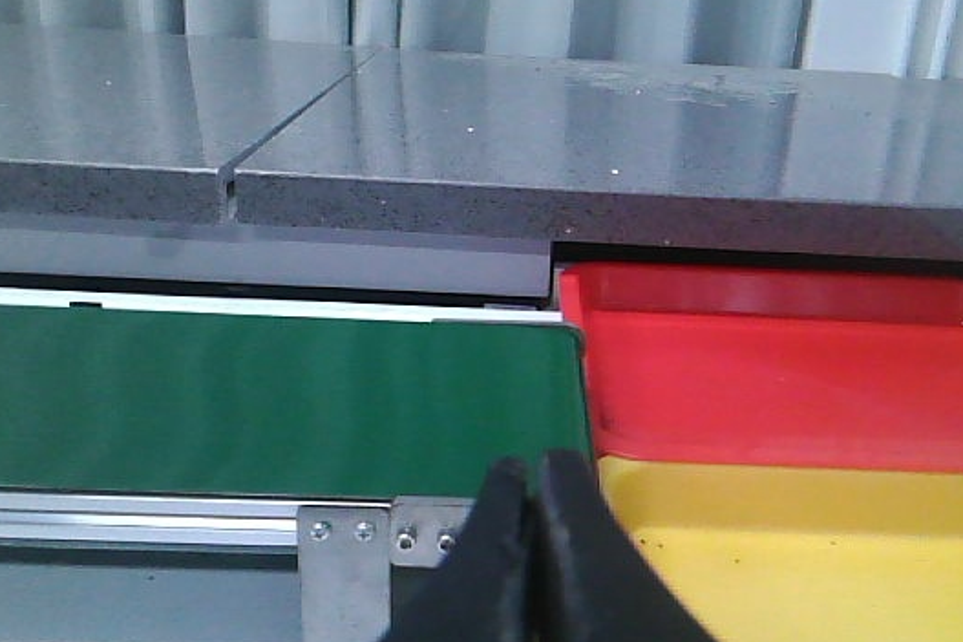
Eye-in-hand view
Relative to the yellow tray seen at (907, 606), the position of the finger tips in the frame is higher.
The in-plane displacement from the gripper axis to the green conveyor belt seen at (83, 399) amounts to 19.1 centimetres to the left and 10.9 centimetres down.
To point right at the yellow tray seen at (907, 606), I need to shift 15.4 centimetres to the right and 19.2 centimetres down.
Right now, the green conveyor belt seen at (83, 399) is 32.4 centimetres from the gripper tips.
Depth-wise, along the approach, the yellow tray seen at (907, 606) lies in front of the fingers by 21.3 centimetres.
